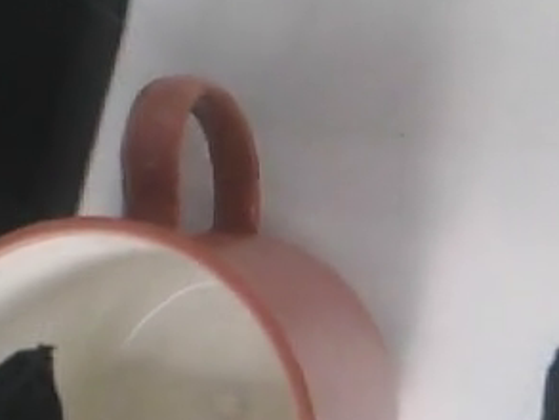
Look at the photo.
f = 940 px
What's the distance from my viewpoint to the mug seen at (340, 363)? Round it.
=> About 18 centimetres.
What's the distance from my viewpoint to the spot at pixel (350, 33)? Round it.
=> About 25 centimetres.
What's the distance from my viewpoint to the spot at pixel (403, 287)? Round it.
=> About 24 centimetres.
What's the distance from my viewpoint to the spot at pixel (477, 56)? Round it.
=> About 24 centimetres.
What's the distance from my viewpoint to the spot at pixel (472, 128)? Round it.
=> About 24 centimetres.
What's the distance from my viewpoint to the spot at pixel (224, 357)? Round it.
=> About 25 centimetres.
